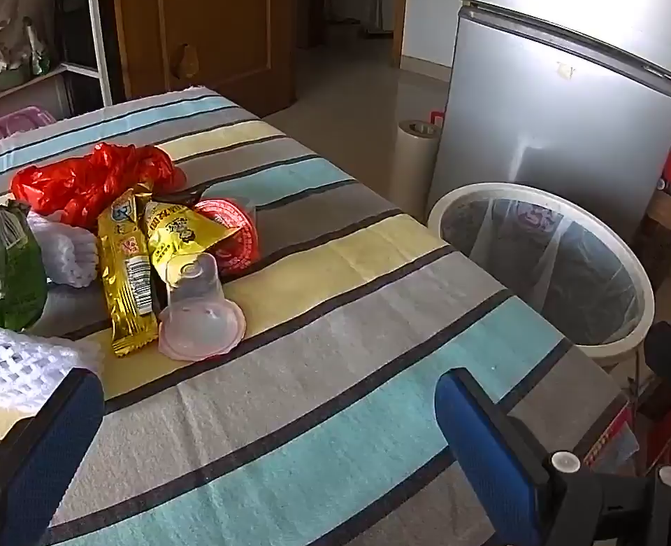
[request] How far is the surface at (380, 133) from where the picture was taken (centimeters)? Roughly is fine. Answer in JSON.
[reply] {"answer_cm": 171}
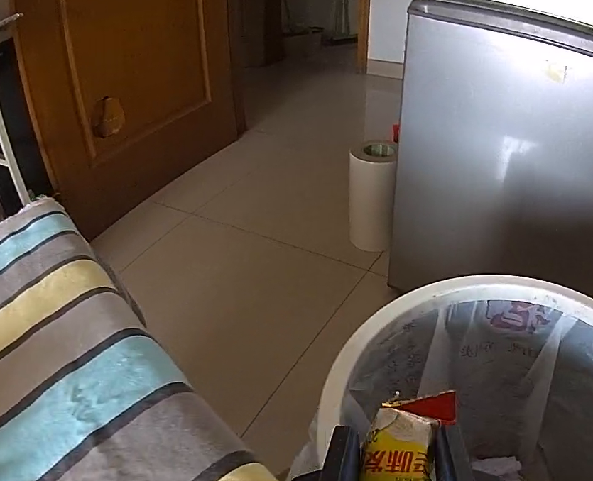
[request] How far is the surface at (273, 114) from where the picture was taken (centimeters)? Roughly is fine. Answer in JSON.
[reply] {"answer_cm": 197}
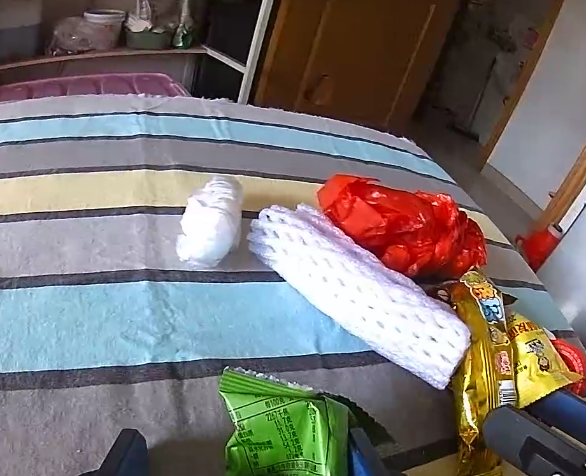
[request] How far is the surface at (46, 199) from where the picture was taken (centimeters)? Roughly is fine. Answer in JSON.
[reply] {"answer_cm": 20}
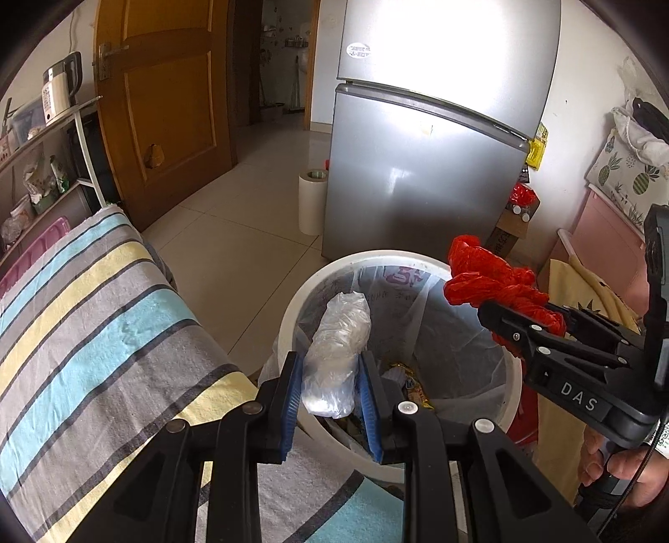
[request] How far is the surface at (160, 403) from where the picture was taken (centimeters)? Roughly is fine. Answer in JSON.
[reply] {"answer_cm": 12}
